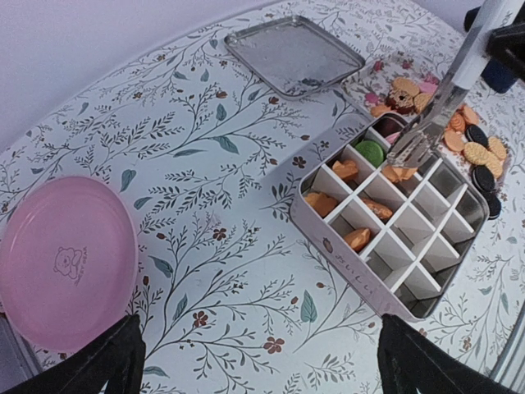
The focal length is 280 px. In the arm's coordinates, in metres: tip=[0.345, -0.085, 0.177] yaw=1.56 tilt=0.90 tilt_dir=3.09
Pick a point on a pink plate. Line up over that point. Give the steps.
Pink plate: pixel (70, 254)
Going straight down, the gripper lands at: (251, 325)
Error right in the image: about -0.207 m
Error up in the image: about 0.058 m
Image right, in the arm's axes = (cos(yaw), sin(yaw)) = (cos(1.56), sin(1.56)) = (0.011, 1.000)
Image up, in the arm's axes = (-sin(yaw), cos(yaw)) = (-1.000, 0.011)
Move = error right * image right + error up * image up = -0.207 * (0.011, 1.000) + 0.058 * (-1.000, 0.011) = (-0.060, -0.206) m
New position = tip + move = (0.345, -0.085) + (-0.060, -0.206) = (0.285, -0.291) m
Length of the move = sqrt((-0.060)^2 + (-0.206)^2) = 0.215 m
Lined up before the move (within 0.02 m)? 0.215 >= 0.02, so no
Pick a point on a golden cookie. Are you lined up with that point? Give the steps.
Golden cookie: pixel (474, 152)
Going straight down, the gripper lands at: (251, 325)
Error right in the image: about 0.342 m
Error up in the image: about 0.215 m
Image right, in the arm's axes = (cos(yaw), sin(yaw)) = (cos(1.56), sin(1.56)) = (0.011, 1.000)
Image up, in the arm's axes = (-sin(yaw), cos(yaw)) = (-1.000, 0.011)
Move = error right * image right + error up * image up = 0.342 * (0.011, 1.000) + 0.215 * (-1.000, 0.011) = (-0.211, 0.344) m
New position = tip + move = (0.345, -0.085) + (-0.211, 0.344) = (0.134, 0.259) m
Length of the move = sqrt((-0.211)^2 + 0.344^2) = 0.404 m
Lined up (within 0.02 m)? 0.404 >= 0.02, so no
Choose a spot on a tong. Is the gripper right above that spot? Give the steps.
Tong: pixel (477, 44)
Going straight down, the gripper lands at: (251, 325)
Error right in the image: about 0.133 m
Error up in the image: about 0.142 m
Image right, in the arm's axes = (cos(yaw), sin(yaw)) = (cos(1.56), sin(1.56)) = (0.011, 1.000)
Image up, in the arm's axes = (-sin(yaw), cos(yaw)) = (-1.000, 0.011)
Move = error right * image right + error up * image up = 0.133 * (0.011, 1.000) + 0.142 * (-1.000, 0.011) = (-0.141, 0.135) m
New position = tip + move = (0.345, -0.085) + (-0.141, 0.135) = (0.204, 0.050) m
Length of the move = sqrt((-0.141)^2 + 0.135^2) = 0.195 m
Lined up (within 0.02 m)? 0.195 >= 0.02, so no
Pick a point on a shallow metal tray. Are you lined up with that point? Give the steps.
Shallow metal tray: pixel (294, 55)
Going straight down, the gripper lands at: (251, 325)
Error right in the image: about 0.064 m
Error up in the image: about 0.396 m
Image right, in the arm's axes = (cos(yaw), sin(yaw)) = (cos(1.56), sin(1.56)) = (0.011, 1.000)
Image up, in the arm's axes = (-sin(yaw), cos(yaw)) = (-1.000, 0.011)
Move = error right * image right + error up * image up = 0.064 * (0.011, 1.000) + 0.396 * (-1.000, 0.011) = (-0.395, 0.068) m
New position = tip + move = (0.345, -0.085) + (-0.395, 0.068) = (-0.050, -0.017) m
Length of the move = sqrt((-0.395)^2 + 0.068^2) = 0.401 m
Lined up (within 0.02 m)? 0.401 >= 0.02, so no
